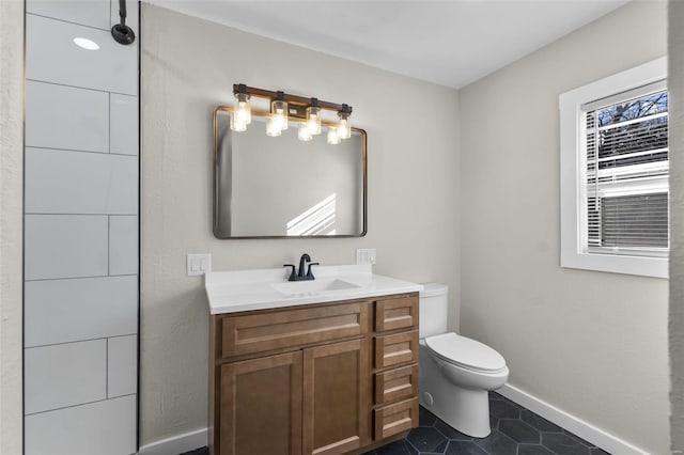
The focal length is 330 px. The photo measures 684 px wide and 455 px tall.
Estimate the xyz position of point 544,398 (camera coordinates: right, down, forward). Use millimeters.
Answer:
(1333, 1129, 2184)

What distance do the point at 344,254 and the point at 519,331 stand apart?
1353mm

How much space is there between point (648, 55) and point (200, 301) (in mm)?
2719

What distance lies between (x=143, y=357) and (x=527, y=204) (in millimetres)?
2547

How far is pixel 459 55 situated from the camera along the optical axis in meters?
2.30

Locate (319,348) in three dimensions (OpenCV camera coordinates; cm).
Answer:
(-11, 60, 163)

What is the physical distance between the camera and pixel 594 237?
197cm

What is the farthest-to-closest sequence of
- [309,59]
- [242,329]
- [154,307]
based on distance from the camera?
[309,59]
[154,307]
[242,329]

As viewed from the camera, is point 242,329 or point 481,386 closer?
point 242,329

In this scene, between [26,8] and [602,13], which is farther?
[602,13]

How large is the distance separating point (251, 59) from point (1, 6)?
1.91 metres

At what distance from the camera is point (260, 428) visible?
1515 millimetres

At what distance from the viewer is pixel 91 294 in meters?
1.65

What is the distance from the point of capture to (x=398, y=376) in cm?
185

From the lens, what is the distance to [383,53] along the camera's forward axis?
2.29 metres

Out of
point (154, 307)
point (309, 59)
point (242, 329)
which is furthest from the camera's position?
point (309, 59)

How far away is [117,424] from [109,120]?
1.56 m

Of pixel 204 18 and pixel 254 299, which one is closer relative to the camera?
pixel 254 299

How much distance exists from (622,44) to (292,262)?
7.33 ft

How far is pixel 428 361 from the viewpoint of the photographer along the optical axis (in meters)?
2.29

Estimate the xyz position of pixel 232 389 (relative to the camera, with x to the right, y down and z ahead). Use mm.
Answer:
(-483, 714, 1462)

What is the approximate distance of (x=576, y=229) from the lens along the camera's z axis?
6.57ft

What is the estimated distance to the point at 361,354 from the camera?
5.70ft
